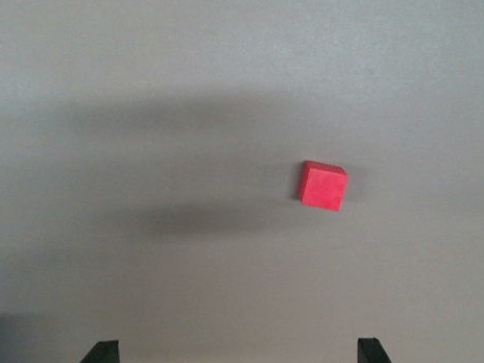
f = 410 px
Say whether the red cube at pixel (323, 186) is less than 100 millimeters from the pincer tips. no
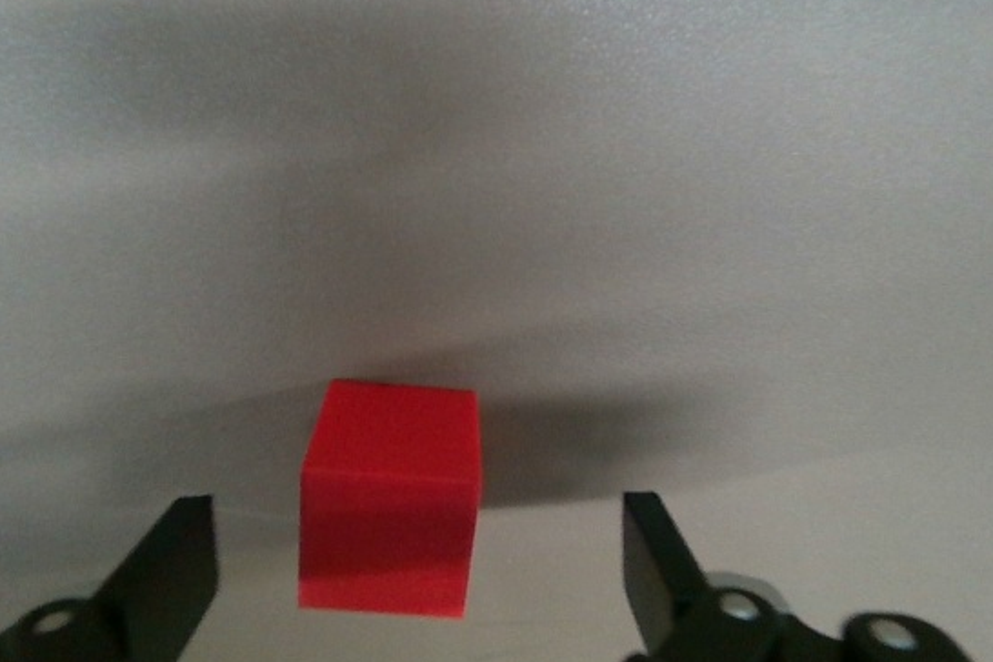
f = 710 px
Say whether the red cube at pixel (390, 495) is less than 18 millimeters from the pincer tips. no
